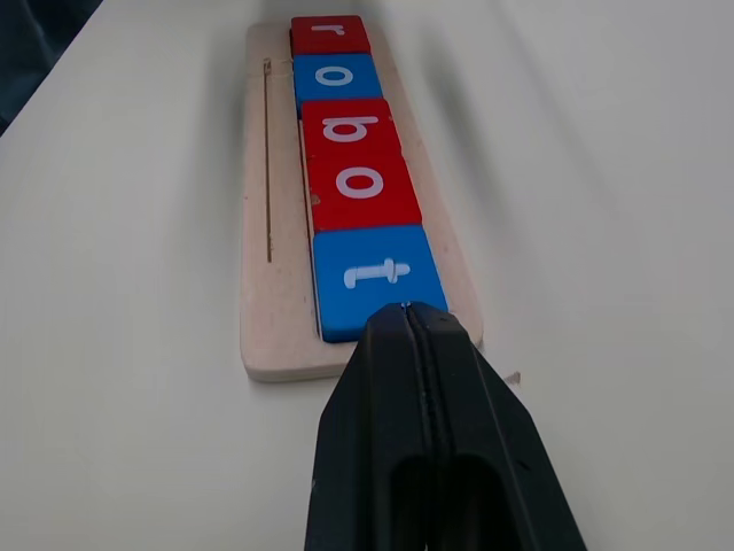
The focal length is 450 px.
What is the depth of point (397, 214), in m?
0.130
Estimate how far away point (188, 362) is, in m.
0.119
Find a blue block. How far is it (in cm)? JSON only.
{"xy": [358, 261], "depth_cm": 11.9}
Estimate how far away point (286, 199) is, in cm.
14.3
